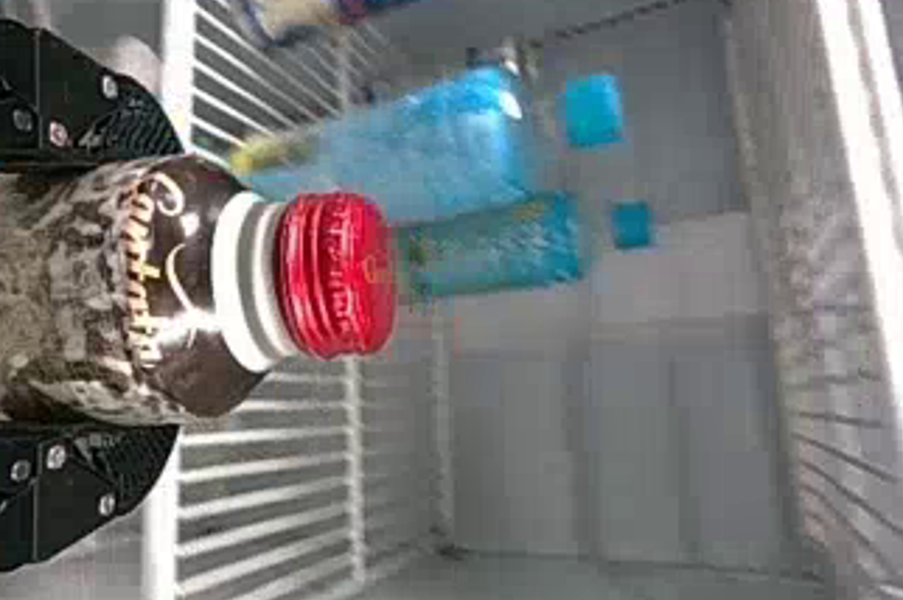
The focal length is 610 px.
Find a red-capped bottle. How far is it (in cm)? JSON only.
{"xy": [105, 295], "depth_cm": 11.5}
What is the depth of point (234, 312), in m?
0.123
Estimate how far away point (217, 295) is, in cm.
12.1
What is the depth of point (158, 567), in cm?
27.1
